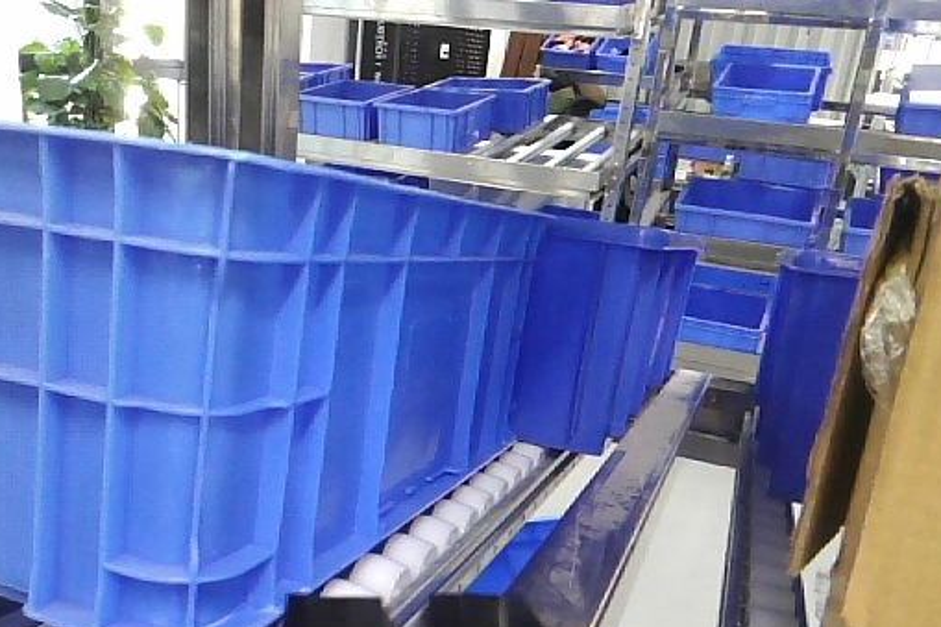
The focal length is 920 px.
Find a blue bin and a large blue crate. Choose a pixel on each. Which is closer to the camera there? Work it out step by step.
Blue bin: pixel (818, 282), depth ≈ 61.0 cm
Large blue crate: pixel (139, 383), depth ≈ 29.8 cm
Compare the depths: 29.8 < 61.0
Closer to the camera: large blue crate
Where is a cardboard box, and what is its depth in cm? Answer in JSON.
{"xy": [904, 470], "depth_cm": 31.9}
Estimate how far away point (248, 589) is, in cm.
34.0
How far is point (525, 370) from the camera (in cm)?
67.5
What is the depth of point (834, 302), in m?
0.609
